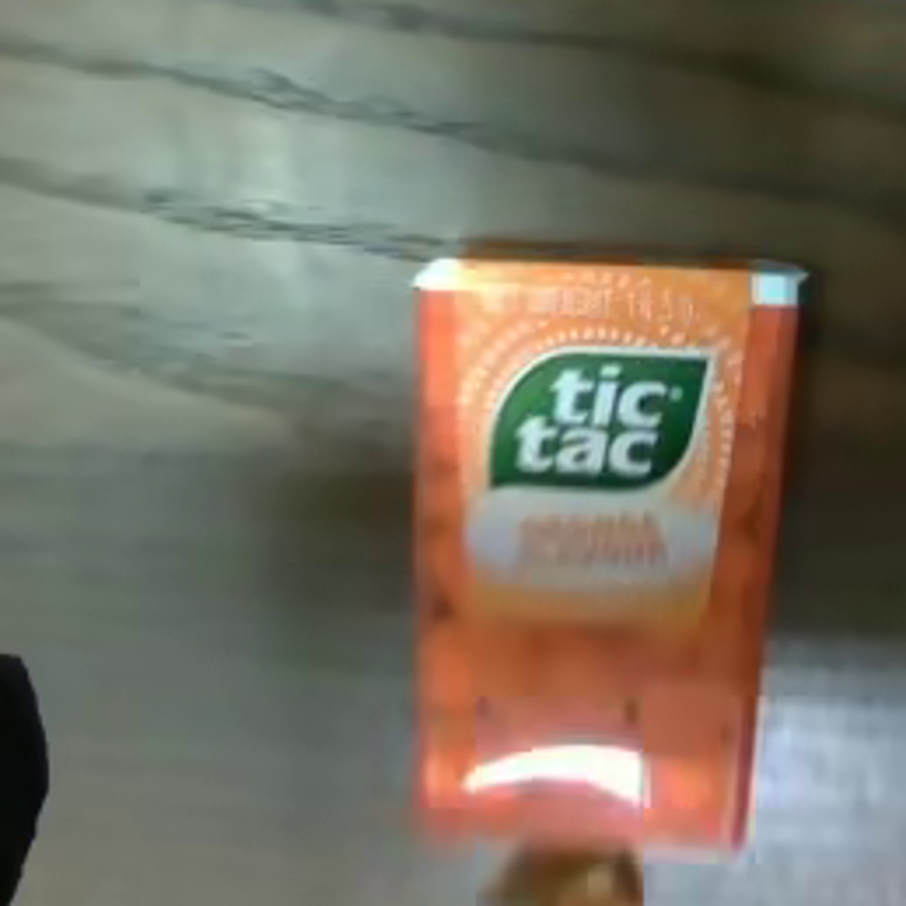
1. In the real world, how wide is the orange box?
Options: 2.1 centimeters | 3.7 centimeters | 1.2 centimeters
3.7 centimeters
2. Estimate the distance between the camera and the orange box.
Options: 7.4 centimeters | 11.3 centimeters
11.3 centimeters
